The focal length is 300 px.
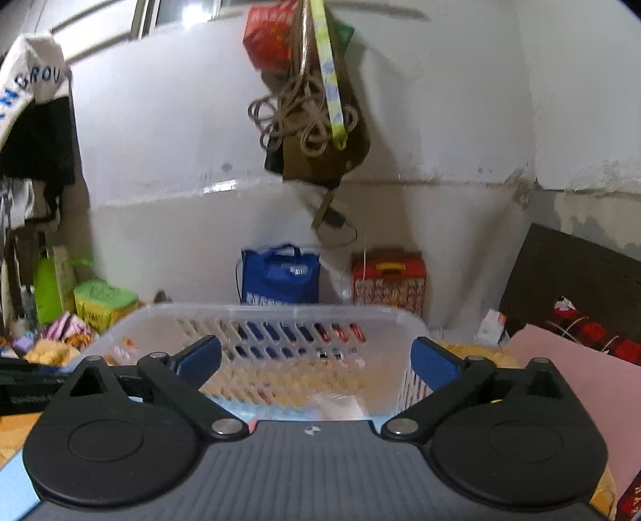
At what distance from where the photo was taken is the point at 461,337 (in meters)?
1.01

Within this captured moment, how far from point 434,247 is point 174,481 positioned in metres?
1.05

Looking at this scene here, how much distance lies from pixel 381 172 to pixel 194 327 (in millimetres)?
804

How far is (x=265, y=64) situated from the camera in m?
0.69

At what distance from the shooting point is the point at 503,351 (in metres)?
0.67

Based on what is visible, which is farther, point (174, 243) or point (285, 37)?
point (174, 243)

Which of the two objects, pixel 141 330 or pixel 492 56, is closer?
pixel 141 330

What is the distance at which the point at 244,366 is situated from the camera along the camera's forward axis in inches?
10.88

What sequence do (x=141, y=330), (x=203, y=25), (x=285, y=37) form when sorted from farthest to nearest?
(x=203, y=25)
(x=285, y=37)
(x=141, y=330)

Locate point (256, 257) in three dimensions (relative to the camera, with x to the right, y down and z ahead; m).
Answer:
(-0.187, -0.033, 0.902)

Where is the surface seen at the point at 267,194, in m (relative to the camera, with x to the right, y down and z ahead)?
(-0.158, -0.233, 0.918)

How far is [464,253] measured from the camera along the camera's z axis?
99.4 centimetres

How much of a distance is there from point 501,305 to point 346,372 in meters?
1.01

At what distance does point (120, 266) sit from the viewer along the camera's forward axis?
3.153 feet

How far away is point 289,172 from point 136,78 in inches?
29.05

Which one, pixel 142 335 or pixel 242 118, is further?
pixel 242 118

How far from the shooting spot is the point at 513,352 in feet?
2.11

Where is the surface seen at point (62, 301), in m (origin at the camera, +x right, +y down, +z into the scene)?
(-0.934, 0.119, 0.790)

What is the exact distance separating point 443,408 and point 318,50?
755mm

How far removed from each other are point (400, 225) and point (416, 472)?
3.188 ft

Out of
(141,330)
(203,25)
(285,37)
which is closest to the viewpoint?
(141,330)

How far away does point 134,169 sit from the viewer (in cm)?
87.0

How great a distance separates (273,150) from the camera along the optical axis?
705 mm
